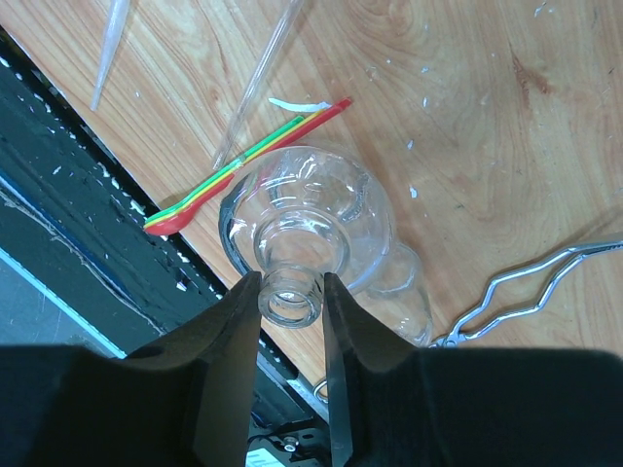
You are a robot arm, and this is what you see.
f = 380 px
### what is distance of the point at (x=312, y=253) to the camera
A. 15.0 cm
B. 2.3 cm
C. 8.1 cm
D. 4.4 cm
A

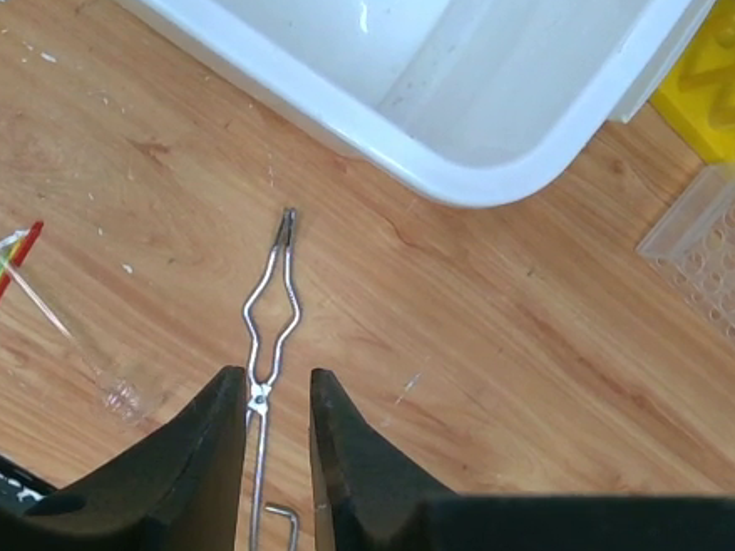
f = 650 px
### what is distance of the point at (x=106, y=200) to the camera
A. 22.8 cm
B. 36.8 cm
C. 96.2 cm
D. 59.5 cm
B

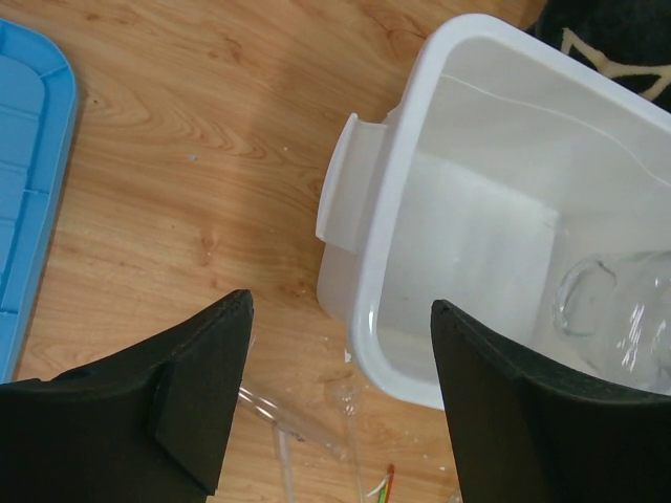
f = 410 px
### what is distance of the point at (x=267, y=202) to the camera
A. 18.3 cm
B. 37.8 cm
B

